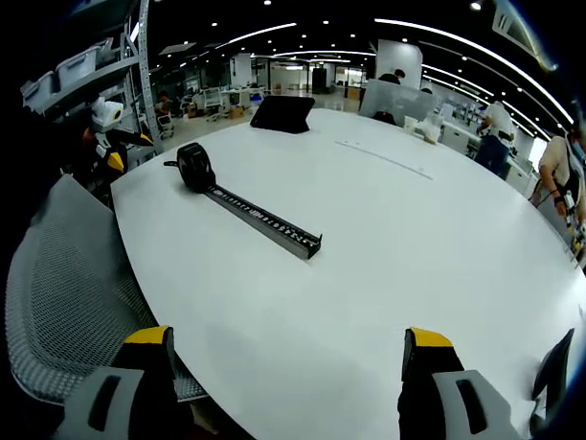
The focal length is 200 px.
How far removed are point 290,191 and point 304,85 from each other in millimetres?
5938

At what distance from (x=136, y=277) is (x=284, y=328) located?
0.200m

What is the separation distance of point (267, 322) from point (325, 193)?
22.5 cm

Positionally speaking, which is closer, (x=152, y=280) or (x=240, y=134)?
(x=152, y=280)

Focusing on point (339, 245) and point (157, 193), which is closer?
point (339, 245)

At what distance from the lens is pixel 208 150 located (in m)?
0.499

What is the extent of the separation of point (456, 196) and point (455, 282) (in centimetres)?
26.4

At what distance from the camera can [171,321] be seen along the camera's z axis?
6.41 inches

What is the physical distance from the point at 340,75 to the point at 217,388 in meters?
6.421

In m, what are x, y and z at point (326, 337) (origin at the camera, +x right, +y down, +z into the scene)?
(0.031, 0.107, 0.161)

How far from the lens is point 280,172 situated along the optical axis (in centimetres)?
38.4

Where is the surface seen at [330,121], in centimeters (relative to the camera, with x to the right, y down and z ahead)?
(14.6, -38.0, 70.7)

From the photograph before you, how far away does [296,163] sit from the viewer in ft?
1.355

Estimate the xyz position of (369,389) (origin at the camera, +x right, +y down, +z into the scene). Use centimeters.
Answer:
(6.7, 14.4, 11.9)

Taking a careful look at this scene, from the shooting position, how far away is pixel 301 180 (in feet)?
1.179

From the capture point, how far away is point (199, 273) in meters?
0.212

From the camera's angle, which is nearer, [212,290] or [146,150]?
[212,290]

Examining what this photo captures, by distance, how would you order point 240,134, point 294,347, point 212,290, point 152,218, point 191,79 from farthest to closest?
point 191,79 → point 240,134 → point 152,218 → point 212,290 → point 294,347

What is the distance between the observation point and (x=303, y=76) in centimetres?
475.4

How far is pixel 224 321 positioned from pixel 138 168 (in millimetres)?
594

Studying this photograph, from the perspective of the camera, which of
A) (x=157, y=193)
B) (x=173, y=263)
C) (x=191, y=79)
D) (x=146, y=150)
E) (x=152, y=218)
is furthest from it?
(x=191, y=79)

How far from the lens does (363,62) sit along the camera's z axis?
419.0 cm

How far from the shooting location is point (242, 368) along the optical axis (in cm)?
13.7
